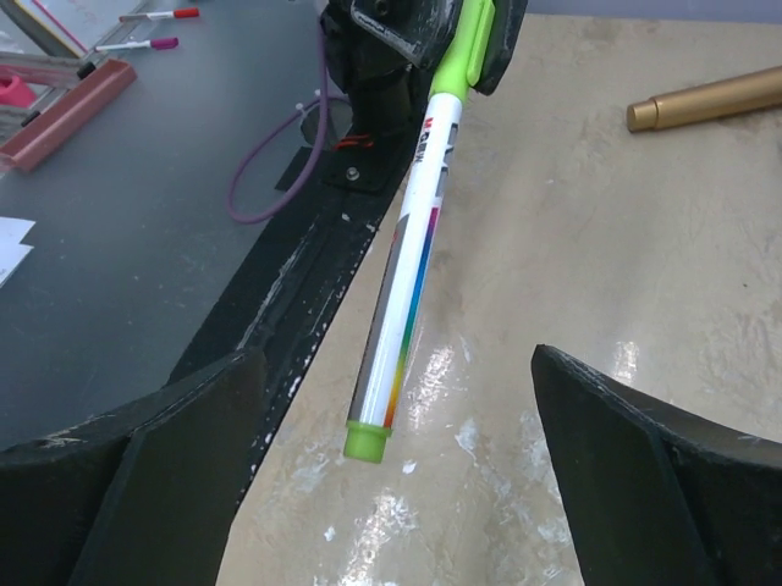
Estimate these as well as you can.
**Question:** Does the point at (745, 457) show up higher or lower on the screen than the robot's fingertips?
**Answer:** Lower

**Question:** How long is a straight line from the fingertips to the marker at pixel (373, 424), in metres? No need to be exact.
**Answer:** Approx. 0.05 metres

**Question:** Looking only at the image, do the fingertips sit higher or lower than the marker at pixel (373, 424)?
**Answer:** Higher

